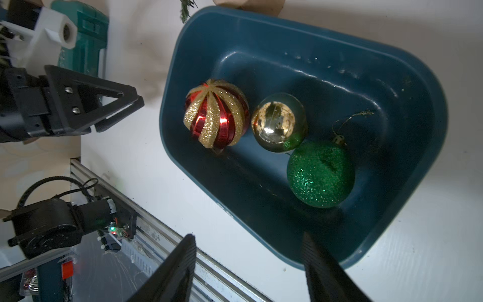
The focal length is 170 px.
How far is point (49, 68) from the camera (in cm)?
18.8
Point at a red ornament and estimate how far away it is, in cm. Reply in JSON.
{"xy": [217, 114], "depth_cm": 16.9}
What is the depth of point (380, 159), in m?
0.159
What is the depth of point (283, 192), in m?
0.210
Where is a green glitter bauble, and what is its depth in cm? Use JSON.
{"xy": [321, 173], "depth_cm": 14.2}
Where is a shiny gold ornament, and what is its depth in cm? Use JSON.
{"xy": [279, 120], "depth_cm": 14.9}
